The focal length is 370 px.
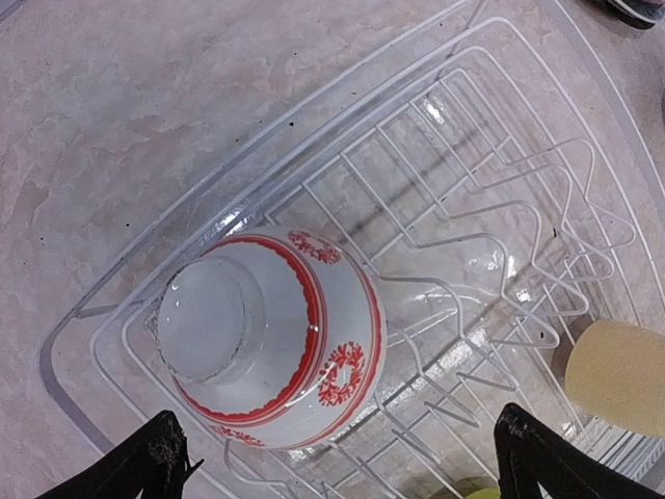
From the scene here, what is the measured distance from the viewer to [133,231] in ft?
0.732

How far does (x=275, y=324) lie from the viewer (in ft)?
0.421

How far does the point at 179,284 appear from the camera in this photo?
0.136 metres

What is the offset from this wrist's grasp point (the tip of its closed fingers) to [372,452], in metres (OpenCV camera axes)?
(0.028, 0.104, 0.157)

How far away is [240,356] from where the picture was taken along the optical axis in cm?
12.0

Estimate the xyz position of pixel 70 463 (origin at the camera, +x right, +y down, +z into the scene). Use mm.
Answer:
(-223, 180, 217)

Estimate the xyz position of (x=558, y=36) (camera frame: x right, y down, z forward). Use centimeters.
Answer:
(21.7, -20.6, 26.6)

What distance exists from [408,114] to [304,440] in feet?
0.709

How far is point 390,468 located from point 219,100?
0.302 metres

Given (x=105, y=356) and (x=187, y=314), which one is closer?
(x=187, y=314)

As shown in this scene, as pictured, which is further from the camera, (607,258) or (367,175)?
(607,258)

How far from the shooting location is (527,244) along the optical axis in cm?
26.4

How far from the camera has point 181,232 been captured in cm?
22.8

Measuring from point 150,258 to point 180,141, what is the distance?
8.1 cm

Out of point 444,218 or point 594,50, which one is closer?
point 444,218

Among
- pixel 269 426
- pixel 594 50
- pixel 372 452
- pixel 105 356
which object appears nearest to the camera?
pixel 269 426

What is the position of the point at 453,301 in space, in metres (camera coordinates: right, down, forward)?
(0.087, 0.038, 0.256)

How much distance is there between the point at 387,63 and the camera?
24.3cm

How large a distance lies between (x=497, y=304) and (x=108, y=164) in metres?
0.303

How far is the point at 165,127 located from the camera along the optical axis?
0.224 m

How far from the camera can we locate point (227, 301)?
128 mm

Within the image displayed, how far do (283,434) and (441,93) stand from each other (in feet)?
0.803

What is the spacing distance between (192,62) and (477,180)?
0.734ft

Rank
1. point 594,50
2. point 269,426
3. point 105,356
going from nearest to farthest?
point 269,426 → point 105,356 → point 594,50

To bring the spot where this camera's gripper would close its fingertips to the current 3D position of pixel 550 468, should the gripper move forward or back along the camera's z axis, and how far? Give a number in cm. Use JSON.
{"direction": "back", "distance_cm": 3.2}

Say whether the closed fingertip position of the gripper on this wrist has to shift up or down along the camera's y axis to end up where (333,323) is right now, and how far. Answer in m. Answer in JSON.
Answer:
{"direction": "up", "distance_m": 0.023}

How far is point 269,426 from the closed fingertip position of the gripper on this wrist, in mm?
48
